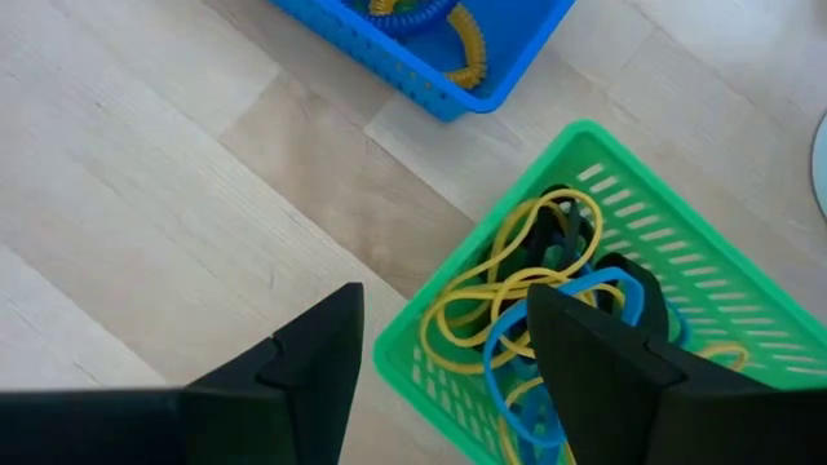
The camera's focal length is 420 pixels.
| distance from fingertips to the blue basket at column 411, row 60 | 3.4 in |
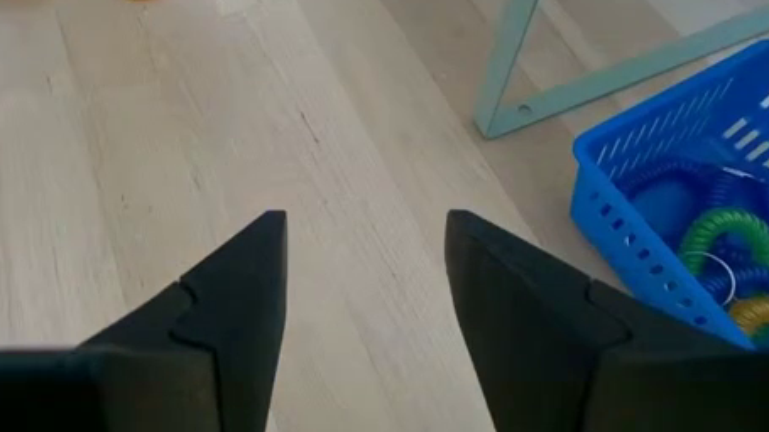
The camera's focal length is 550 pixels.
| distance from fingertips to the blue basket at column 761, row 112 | 9.4 in |
